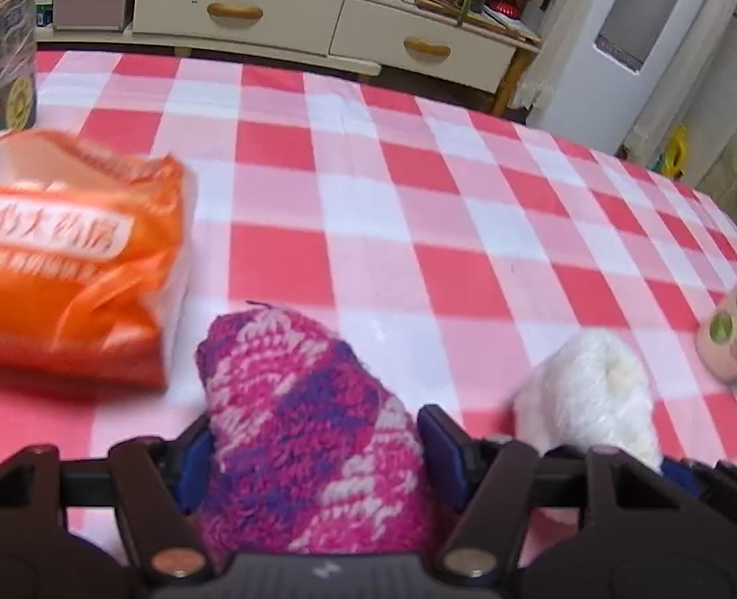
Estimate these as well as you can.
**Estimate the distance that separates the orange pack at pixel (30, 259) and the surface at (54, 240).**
About 9 mm

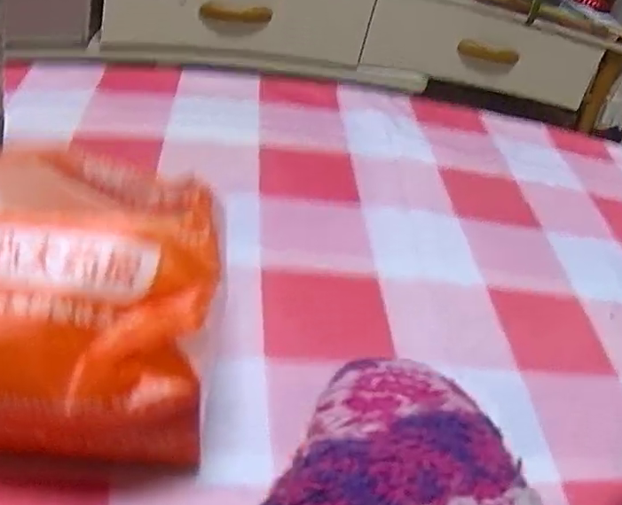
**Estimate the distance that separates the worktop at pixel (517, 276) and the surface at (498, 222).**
About 43 mm

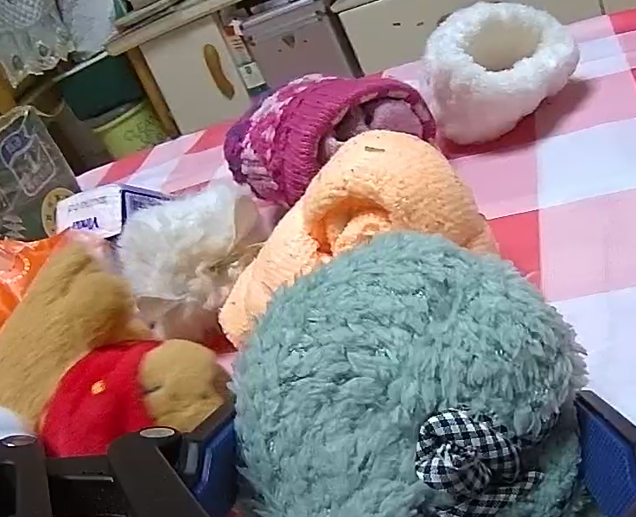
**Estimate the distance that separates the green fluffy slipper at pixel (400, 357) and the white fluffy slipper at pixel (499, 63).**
About 219 mm

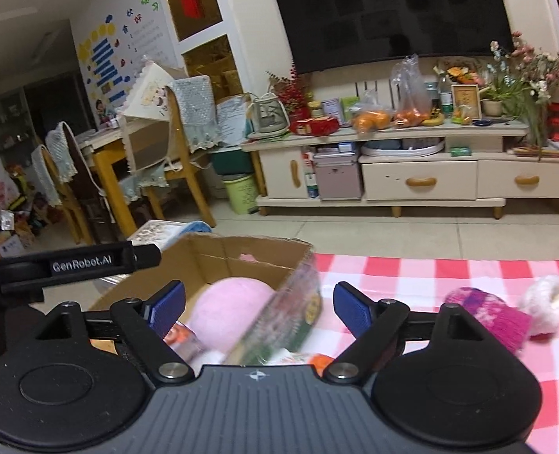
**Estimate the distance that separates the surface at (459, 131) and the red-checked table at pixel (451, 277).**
About 901 mm

